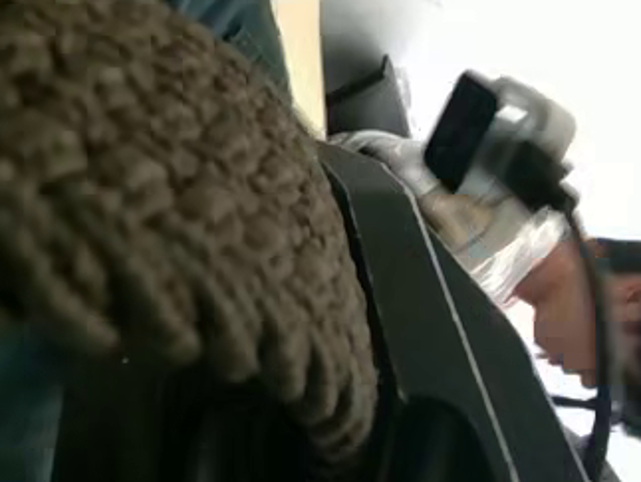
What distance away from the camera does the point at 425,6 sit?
3.191 feet

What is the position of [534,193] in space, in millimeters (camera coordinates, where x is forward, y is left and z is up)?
(270, -70, 16)

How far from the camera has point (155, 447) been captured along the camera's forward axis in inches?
2.40

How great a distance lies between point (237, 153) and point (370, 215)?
0.054 ft

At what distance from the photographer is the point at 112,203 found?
0.185ft

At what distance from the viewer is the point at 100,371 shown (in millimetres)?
66

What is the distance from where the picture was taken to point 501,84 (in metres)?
0.266

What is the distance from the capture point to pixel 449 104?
27.7 cm

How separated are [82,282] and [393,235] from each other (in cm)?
3.0

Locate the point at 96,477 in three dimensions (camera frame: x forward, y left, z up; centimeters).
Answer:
(6.2, 1.8, -1.9)

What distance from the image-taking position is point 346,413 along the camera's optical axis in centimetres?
6.0

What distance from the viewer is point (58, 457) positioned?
0.064m

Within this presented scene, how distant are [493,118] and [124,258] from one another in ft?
0.725

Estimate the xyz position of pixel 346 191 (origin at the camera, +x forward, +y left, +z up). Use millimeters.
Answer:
(75, -2, 5)

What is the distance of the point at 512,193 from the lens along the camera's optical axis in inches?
10.69
